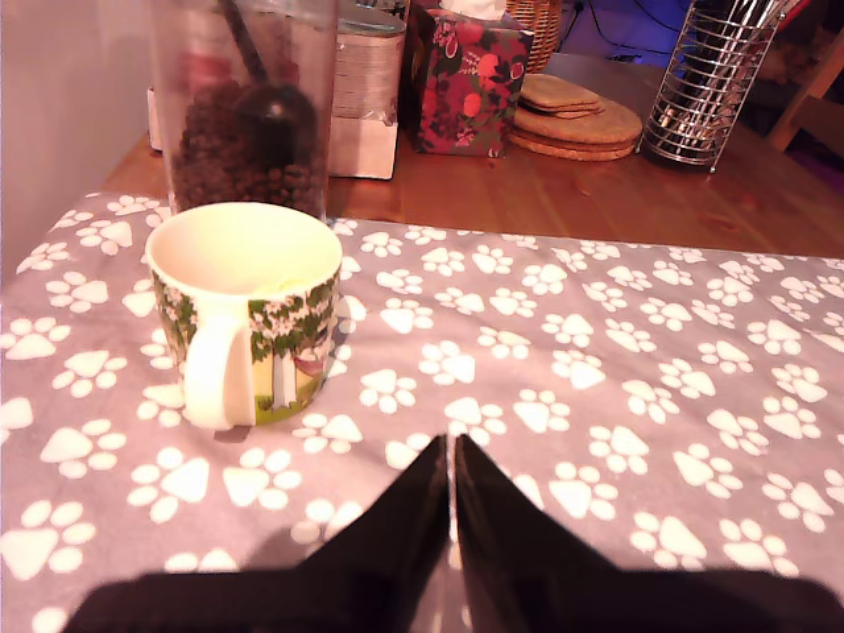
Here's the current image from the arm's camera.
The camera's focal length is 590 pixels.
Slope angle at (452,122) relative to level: 87 degrees
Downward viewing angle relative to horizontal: 36 degrees
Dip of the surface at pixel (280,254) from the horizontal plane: 86 degrees
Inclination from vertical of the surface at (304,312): 2 degrees
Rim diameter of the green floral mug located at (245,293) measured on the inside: 7.8 centimetres
